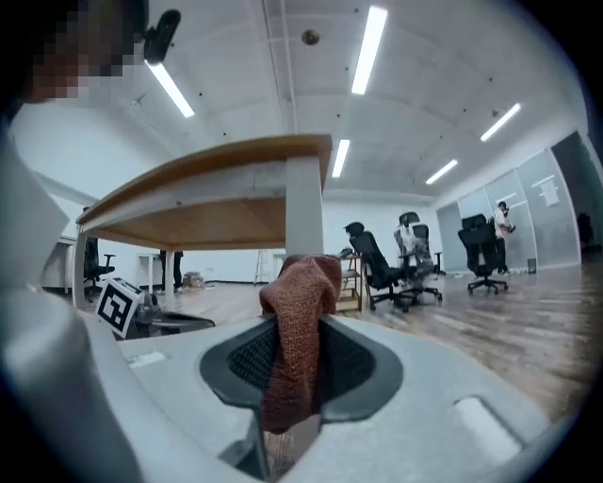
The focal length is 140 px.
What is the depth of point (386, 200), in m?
4.45
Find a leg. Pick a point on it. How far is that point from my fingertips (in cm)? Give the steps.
Where the fingertips would meet: pixel (294, 310), depth ≈ 10.7 cm
Leg: pixel (304, 212), depth ≈ 19.1 cm
Forward = object depth - fingertip depth = 19.1 - 10.7 = 8.4 cm
Right of the fingertips ≈ 0.9 cm
Down from the fingertips ≈ -9.5 cm
Distance = √(forward² + right² + down²) = √(8.4² + 0.9² + (-9.5)²) = 12.7 cm
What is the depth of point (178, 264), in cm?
220.7
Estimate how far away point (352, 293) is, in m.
1.77
